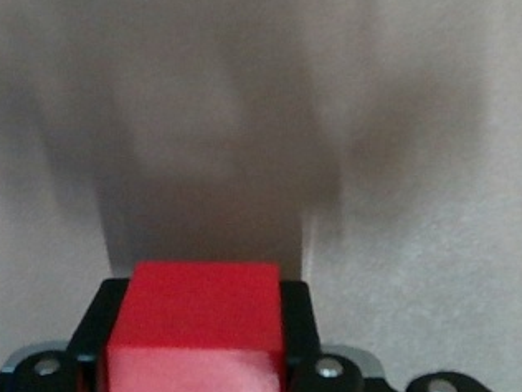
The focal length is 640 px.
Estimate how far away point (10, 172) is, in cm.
17.1
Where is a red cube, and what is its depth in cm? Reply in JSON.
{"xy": [197, 339], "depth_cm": 12.4}
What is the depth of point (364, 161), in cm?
15.4
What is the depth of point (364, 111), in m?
0.151
